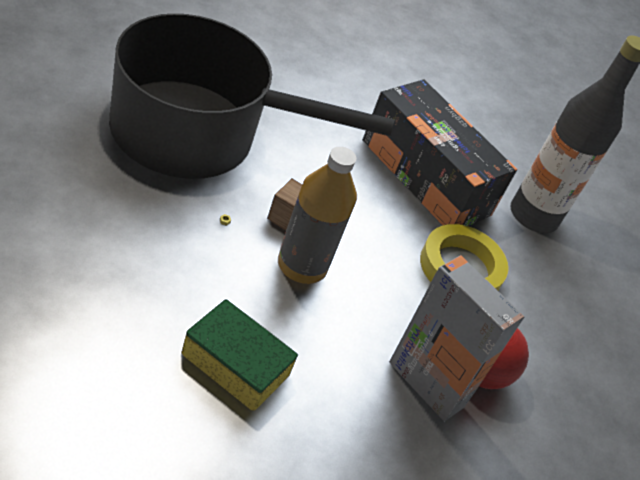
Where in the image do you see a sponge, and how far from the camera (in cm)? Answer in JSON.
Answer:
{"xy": [239, 354], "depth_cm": 99.9}

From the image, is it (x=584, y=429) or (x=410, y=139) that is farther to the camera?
(x=410, y=139)

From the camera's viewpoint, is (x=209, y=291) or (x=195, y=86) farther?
(x=195, y=86)

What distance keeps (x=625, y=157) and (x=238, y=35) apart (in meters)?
0.658

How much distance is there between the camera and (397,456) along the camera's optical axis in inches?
39.89

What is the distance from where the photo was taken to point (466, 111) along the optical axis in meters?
1.477

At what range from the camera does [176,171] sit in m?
1.205

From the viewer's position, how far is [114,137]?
1228 mm

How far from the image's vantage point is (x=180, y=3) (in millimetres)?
1475

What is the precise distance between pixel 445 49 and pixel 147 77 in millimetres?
535

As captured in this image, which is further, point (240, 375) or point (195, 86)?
point (195, 86)

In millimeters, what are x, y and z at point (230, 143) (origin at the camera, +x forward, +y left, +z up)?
(1198, 114, 123)

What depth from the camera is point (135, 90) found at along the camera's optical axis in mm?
1139

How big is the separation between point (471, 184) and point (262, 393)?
41.4 centimetres

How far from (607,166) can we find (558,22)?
0.393 metres

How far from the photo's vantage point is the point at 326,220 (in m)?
1.067

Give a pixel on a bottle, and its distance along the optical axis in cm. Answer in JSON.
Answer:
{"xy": [575, 146], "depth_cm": 121.5}

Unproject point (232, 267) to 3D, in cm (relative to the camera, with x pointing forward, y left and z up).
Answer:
(113.4, 10.5, -3.3)

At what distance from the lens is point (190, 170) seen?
47.49 inches
